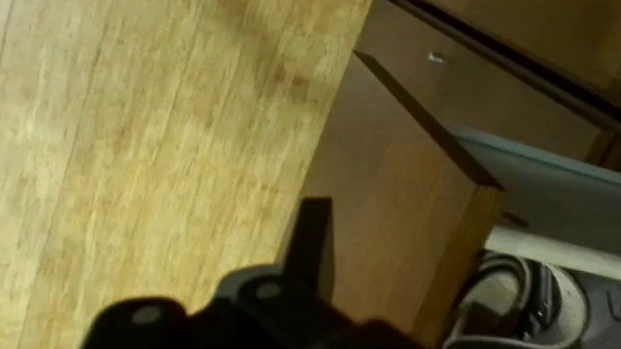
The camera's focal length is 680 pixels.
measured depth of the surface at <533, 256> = 307 millimeters
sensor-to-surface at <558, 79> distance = 631 millimeters
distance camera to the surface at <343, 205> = 389 millimeters
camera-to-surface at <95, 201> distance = 1309 millimeters
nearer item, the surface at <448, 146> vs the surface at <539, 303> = The surface at <448, 146>
